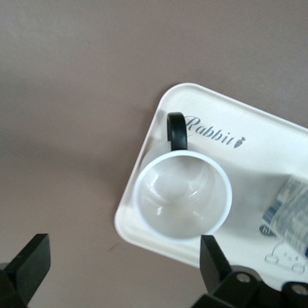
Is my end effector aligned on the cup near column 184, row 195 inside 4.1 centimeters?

nope

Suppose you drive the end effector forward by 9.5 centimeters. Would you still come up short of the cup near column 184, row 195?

yep

